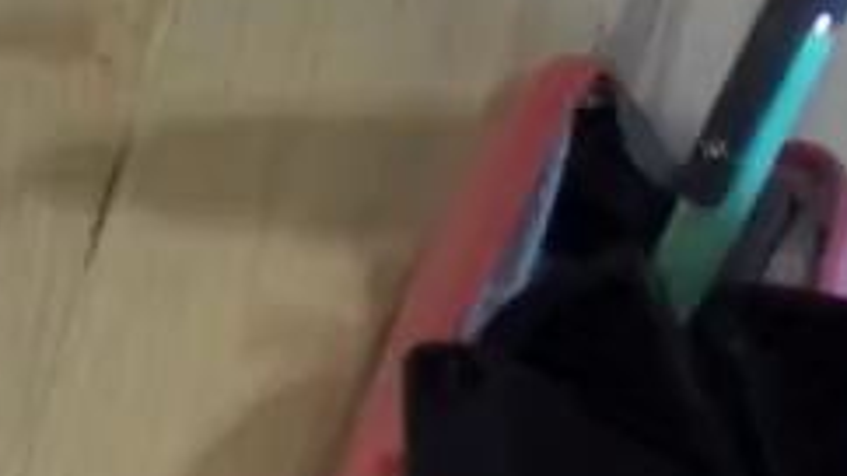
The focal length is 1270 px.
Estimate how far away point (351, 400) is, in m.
0.33
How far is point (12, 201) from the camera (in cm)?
33.3
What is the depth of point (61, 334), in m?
0.33
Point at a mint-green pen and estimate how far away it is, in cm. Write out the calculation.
Pixel: (782, 68)
Endpoints: (750, 32), (825, 69)
Apparent span = sqrt((825 - 750)**2 + (69 - 32)**2) = 84 px
True span ~ 1.3 cm
Distance = focal length * true span / apparent span = 1270 * 1.3 / 84 = 19.7 cm
